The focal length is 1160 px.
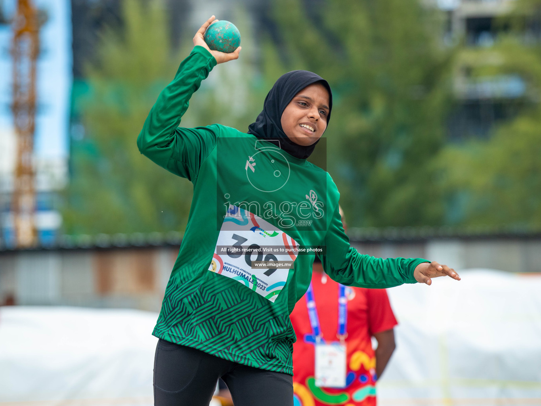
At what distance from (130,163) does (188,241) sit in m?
31.8

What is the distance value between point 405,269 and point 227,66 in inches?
1292

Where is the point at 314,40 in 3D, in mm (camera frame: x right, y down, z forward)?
(1352, -4954, 35405)

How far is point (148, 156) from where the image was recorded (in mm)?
3139

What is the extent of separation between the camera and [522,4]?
30.4m

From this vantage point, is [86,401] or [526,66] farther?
[526,66]

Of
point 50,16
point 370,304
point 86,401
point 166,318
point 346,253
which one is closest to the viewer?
point 166,318

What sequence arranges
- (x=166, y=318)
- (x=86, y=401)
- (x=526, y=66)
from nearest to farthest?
(x=166, y=318)
(x=86, y=401)
(x=526, y=66)

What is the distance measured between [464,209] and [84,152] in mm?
12680

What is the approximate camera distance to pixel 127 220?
33.7 metres

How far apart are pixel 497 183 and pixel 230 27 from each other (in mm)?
31605

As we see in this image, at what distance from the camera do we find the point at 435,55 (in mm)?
34621

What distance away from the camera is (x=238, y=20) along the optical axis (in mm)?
41563

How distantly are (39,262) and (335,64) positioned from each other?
902 inches

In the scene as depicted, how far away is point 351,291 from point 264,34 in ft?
129

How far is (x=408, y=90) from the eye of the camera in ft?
111

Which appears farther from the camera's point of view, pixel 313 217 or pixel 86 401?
pixel 86 401

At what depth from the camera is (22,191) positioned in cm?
5420

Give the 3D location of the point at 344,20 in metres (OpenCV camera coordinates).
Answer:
(2.23, -5.52, 35.25)

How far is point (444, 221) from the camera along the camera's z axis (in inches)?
1369

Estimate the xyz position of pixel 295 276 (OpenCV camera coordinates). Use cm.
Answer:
(7, 21, 336)

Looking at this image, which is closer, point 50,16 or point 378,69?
point 378,69

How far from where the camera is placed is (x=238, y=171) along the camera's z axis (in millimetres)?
3268
